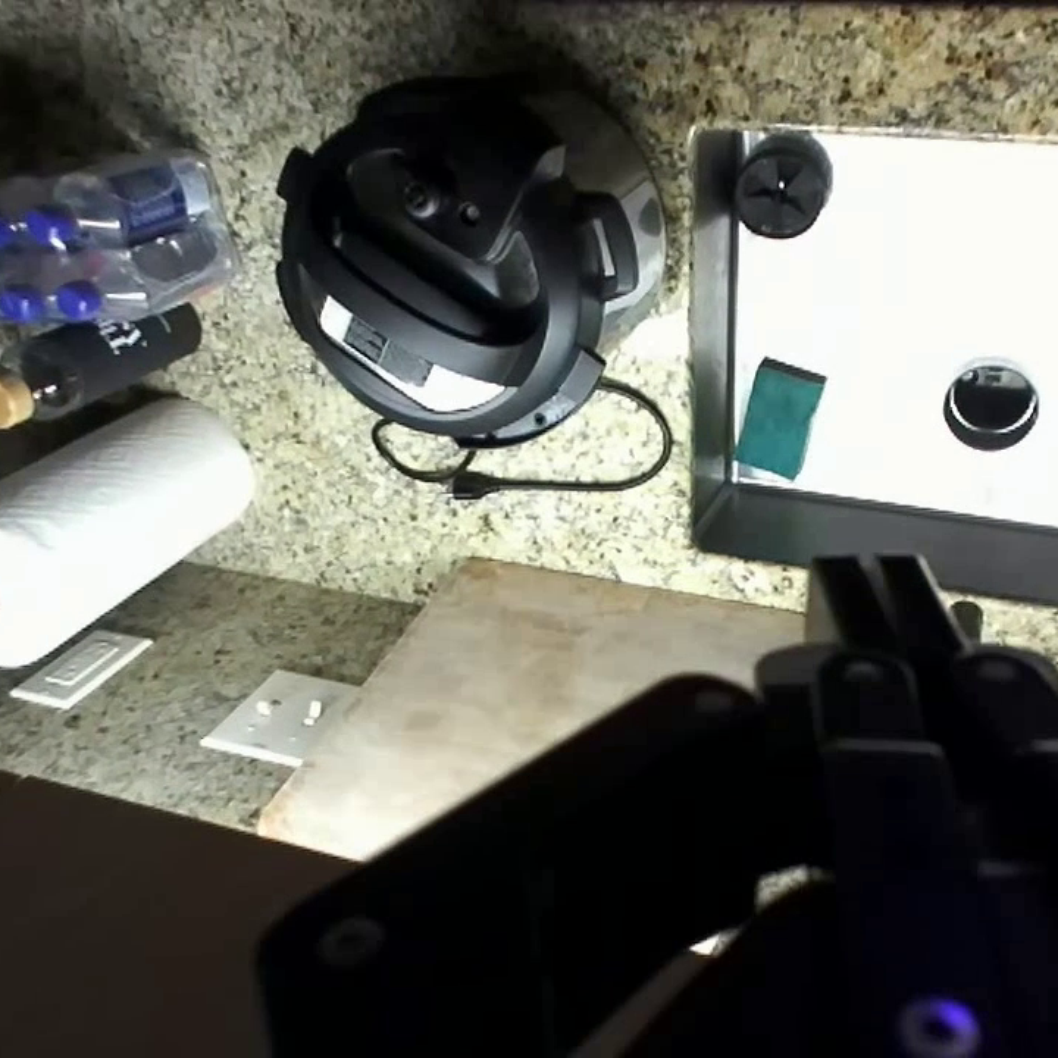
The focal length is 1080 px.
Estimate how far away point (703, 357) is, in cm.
102.0
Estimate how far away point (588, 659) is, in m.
1.003
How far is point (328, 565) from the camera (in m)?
1.199
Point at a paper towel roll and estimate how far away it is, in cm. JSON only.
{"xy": [47, 548], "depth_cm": 94.0}
